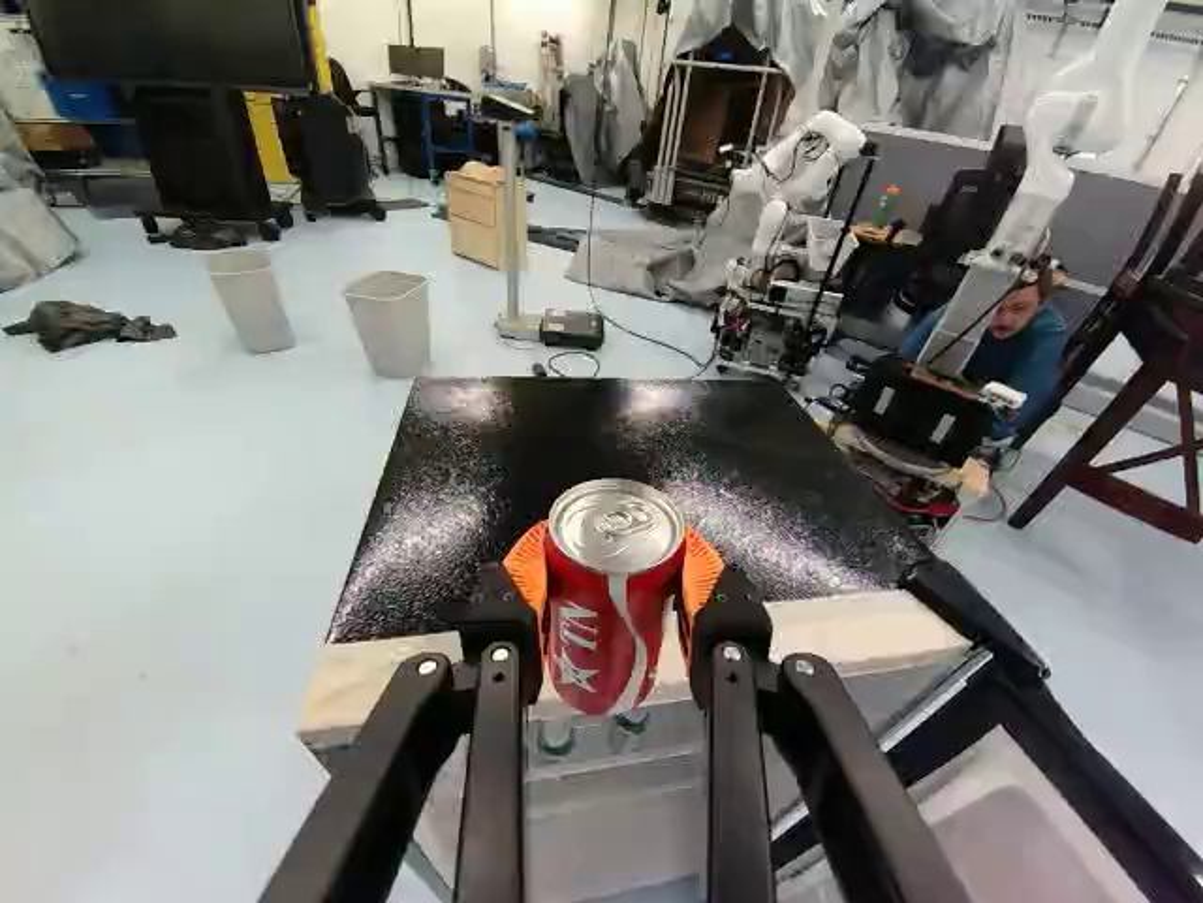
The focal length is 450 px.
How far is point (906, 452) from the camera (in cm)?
126.6
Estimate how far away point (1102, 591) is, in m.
1.485
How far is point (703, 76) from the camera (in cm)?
422.8
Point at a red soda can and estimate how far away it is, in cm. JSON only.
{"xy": [615, 531], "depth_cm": 18.3}
